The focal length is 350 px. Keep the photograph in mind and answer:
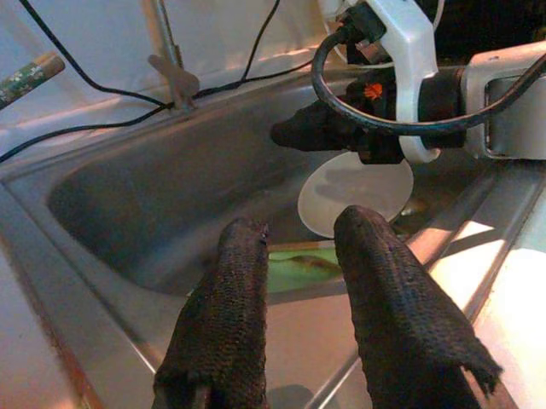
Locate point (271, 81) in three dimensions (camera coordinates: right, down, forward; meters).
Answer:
(-0.006, -0.227, 0.625)

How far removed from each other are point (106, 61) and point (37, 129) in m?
0.12

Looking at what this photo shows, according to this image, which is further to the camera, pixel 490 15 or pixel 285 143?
pixel 490 15

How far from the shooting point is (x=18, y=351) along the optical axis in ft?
0.46

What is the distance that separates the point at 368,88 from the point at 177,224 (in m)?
0.33

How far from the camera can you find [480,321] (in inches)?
4.82

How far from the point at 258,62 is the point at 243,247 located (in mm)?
619

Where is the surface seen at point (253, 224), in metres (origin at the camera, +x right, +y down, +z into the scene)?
(-0.006, 0.005, 0.091)

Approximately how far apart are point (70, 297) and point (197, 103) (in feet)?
1.39

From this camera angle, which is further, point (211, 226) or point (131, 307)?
point (211, 226)

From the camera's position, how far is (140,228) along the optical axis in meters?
0.42

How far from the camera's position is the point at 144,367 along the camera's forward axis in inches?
4.67

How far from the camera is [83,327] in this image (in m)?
0.14

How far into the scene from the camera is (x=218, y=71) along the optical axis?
23.15 inches

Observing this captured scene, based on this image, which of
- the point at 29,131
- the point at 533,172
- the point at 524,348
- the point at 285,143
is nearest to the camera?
the point at 524,348

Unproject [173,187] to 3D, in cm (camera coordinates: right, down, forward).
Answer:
(-13.5, -2.5, 45.8)

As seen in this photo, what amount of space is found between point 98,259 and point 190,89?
331mm

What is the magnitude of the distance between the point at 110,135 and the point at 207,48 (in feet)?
0.75

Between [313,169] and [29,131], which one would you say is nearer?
[29,131]

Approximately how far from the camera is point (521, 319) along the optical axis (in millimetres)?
121

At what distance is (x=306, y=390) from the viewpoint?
10.4cm

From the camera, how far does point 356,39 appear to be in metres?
0.19

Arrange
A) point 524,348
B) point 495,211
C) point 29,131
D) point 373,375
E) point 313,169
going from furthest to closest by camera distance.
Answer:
point 313,169 > point 29,131 > point 495,211 > point 524,348 > point 373,375
